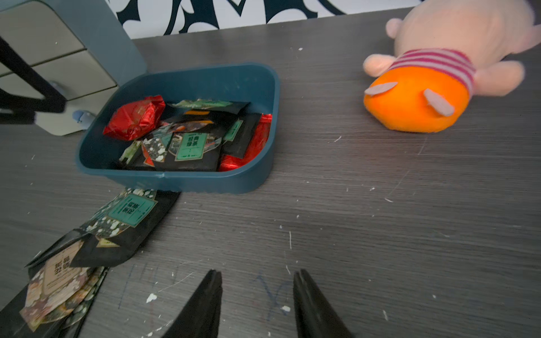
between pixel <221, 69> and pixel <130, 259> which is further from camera Pixel <221, 69>
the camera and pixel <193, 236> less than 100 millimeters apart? No
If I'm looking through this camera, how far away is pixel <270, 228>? About 204 millimeters
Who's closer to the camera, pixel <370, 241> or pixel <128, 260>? Pixel <370, 241>
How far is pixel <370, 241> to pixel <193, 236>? About 185 millimeters
